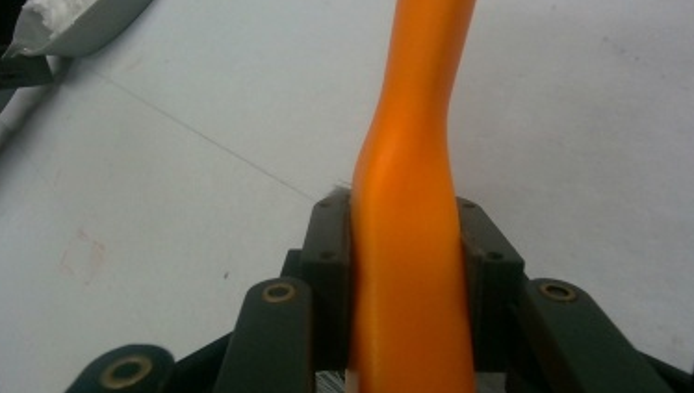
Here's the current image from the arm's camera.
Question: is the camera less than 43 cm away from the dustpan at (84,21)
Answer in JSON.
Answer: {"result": true}

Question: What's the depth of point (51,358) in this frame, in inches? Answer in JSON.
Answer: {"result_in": 9}

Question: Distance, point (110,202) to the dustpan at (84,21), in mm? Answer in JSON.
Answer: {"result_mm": 169}

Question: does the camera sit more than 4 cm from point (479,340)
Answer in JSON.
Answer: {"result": true}

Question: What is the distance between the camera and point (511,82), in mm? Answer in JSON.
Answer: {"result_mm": 133}

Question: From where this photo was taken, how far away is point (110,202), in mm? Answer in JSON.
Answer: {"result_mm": 251}

